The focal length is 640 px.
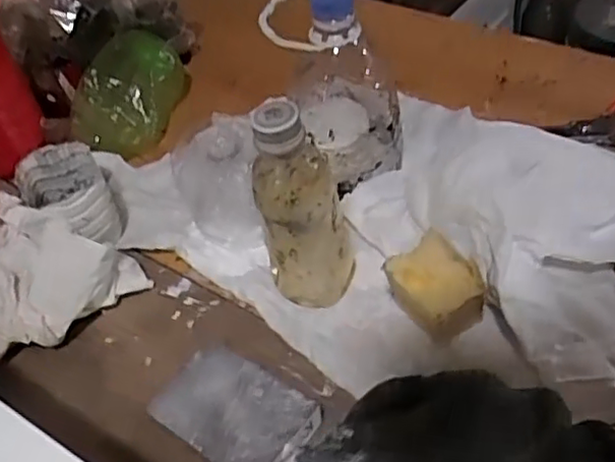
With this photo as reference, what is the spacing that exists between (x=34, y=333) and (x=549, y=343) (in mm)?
363

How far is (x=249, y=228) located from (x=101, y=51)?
0.304 meters

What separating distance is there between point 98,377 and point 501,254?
302mm

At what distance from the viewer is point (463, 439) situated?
0.262m

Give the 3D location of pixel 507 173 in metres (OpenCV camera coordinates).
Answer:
(0.148, -0.042, 0.474)

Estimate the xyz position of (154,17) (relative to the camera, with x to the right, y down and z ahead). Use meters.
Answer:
(-0.172, -0.238, 0.750)

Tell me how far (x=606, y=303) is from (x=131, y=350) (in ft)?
1.148

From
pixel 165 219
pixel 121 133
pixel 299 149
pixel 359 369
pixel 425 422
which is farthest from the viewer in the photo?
pixel 121 133

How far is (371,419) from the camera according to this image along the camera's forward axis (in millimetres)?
278

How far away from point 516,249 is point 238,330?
216 mm

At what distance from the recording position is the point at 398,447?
26.6 centimetres

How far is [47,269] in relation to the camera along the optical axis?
477mm

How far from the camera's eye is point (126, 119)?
657 millimetres

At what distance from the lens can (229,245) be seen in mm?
549

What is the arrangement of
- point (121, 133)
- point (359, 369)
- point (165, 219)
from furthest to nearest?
point (121, 133) → point (165, 219) → point (359, 369)

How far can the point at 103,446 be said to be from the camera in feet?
1.385

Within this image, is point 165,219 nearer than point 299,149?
No

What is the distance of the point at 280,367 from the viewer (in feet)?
1.505

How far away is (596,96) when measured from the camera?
65.6 centimetres

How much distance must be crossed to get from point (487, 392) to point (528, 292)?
158mm

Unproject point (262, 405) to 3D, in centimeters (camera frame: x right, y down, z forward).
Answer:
(-2.9, 11.4, 41.3)

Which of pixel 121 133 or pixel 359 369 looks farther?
pixel 121 133

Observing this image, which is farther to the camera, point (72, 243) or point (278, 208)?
point (72, 243)
